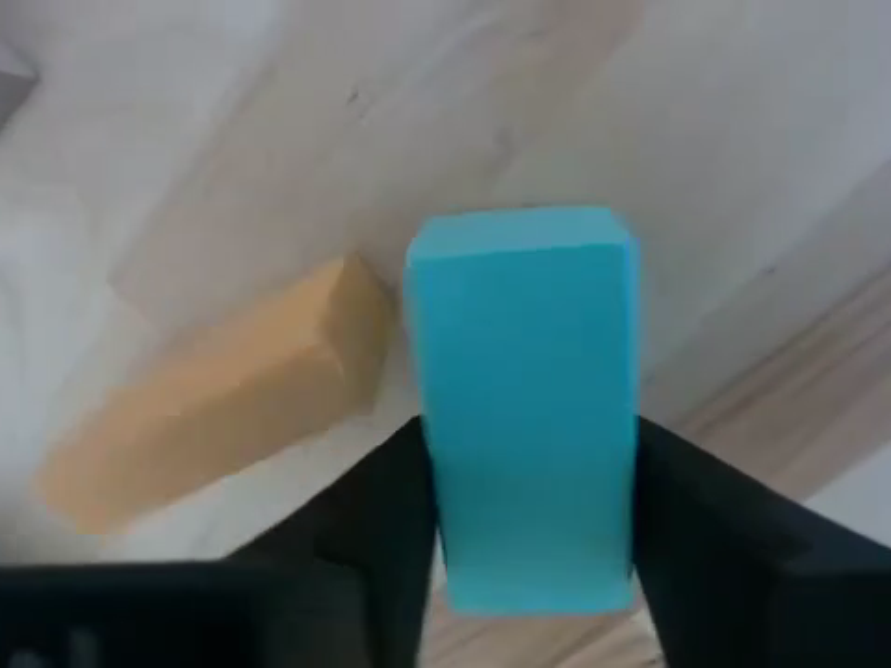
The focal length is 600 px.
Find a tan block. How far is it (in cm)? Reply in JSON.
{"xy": [273, 377], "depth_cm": 8.9}
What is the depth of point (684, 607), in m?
0.077
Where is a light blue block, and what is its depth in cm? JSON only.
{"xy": [522, 281], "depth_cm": 8.0}
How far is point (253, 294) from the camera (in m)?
0.116
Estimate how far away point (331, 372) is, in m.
0.089
